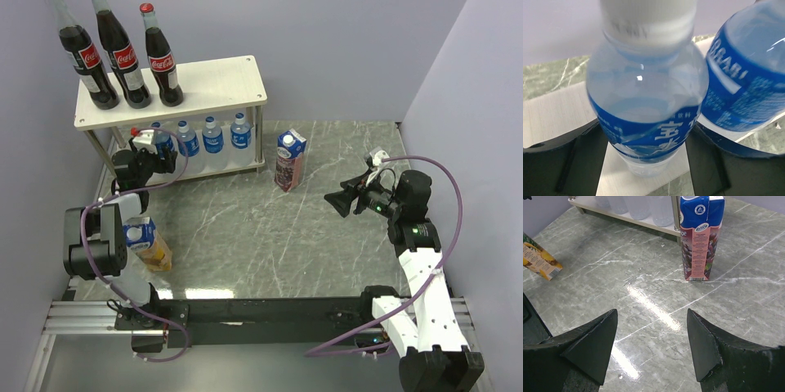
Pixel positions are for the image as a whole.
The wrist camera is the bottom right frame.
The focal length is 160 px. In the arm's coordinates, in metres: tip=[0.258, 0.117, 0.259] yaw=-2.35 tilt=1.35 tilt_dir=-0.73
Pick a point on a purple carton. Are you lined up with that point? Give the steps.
Purple carton: pixel (699, 237)
Spot straight below the gripper: (677, 349)
Gap right in the picture ≈ 0.065 m
Gap up in the picture ≈ 0.169 m
Picture right, in the arm's axes = (cos(yaw), sin(yaw)) = (cos(-2.35), sin(-2.35)) = (-0.703, -0.711)
Picture up, in the arm's axes = (-sin(yaw), cos(yaw)) = (0.711, -0.703)
Move = gap right × picture right + gap up × picture up = 0.065 × (-0.703, -0.711) + 0.169 × (0.711, -0.703) = (0.074, -0.165) m
New position = tip + move = (0.258, 0.117) + (0.074, -0.165) = (0.332, -0.048) m
Length of the move = √(0.074² + (-0.165)²) = 0.181 m
Lined up (within 0.02 m)? 0.181 ≥ 0.02, so no
